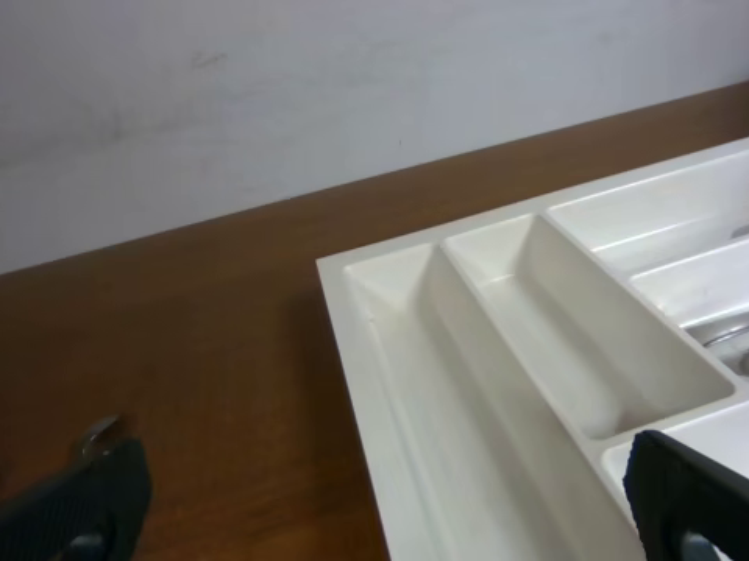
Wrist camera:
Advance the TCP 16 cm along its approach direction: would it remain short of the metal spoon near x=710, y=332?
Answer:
Yes
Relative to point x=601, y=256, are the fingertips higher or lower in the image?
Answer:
Lower
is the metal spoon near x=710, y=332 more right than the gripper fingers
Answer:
Yes
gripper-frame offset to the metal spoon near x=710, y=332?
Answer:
Right by 20.1 cm, down by 9.6 cm and forward by 20.0 cm
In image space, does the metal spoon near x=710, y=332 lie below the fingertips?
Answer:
No
